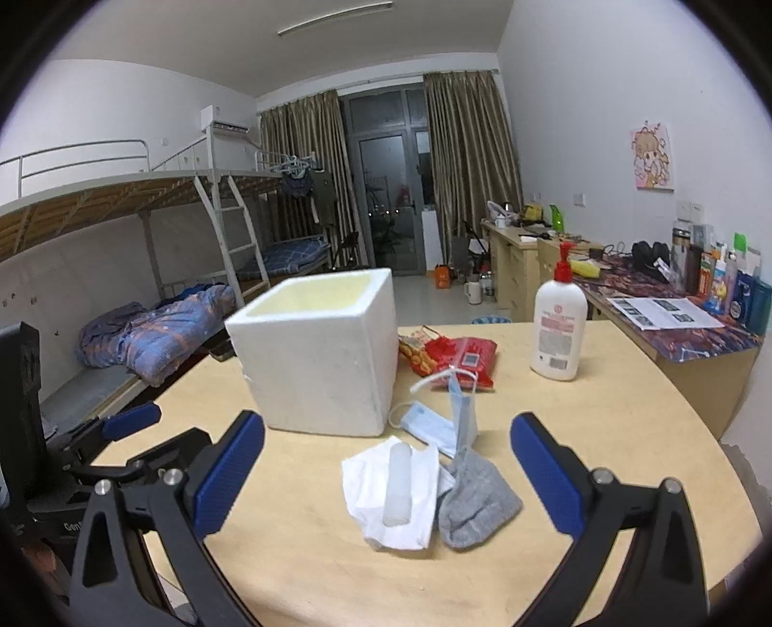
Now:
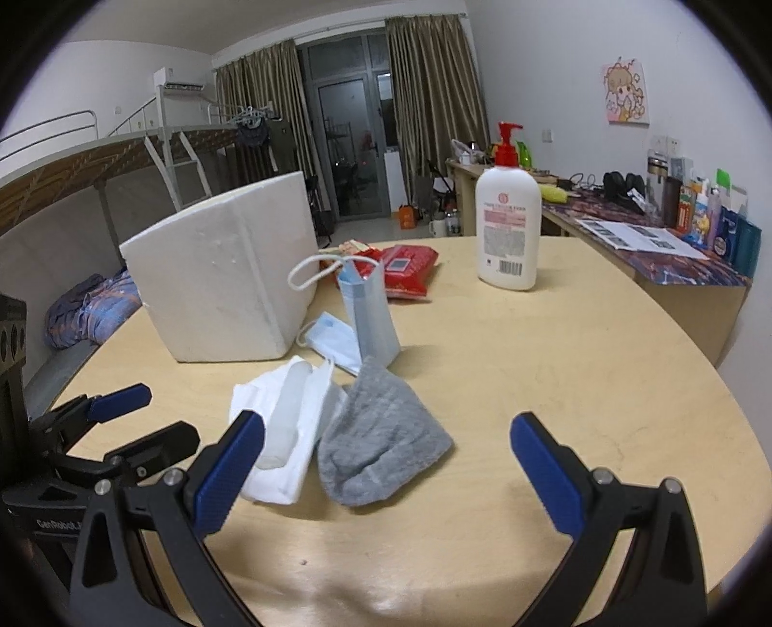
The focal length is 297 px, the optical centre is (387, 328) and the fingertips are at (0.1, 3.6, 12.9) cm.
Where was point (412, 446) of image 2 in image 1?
[500, 506]
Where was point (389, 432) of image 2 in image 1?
[484, 497]
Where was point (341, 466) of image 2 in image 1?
[453, 521]
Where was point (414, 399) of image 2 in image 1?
[499, 475]
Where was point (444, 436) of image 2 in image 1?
[517, 499]
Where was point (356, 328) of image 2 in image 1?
[458, 426]
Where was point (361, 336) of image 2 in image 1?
[461, 432]
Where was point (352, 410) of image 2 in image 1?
[461, 484]
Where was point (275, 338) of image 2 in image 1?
[378, 423]
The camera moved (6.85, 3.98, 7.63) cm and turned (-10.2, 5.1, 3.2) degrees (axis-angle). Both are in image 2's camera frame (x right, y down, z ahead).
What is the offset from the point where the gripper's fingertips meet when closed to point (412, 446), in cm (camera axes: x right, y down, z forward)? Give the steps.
In image 1: (500, 506)
Lens distortion: too large to triangulate
Depth ≈ 16.0 cm
Right of the camera ≈ 1.4 cm
Down from the camera ≈ 6.8 cm
From the fingertips = (right, down, depth) - fingertips = (1.4, 6.8, 16.0) - (0.1, 3.6, 12.9) = (1.3, 3.2, 3.1) cm
Would the fingertips close on that exact spot? no
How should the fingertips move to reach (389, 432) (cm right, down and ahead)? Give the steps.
In image 1: (484, 497)
Lens distortion: too large to triangulate
Depth ≈ 16.6 cm
Right of the camera ≈ 0.1 cm
Down from the camera ≈ 6.1 cm
From the fingertips = (right, down, depth) - fingertips = (0.1, 6.1, 16.6) - (0.1, 3.6, 12.9) = (0.0, 2.5, 3.7) cm
Would the fingertips close on that exact spot? no
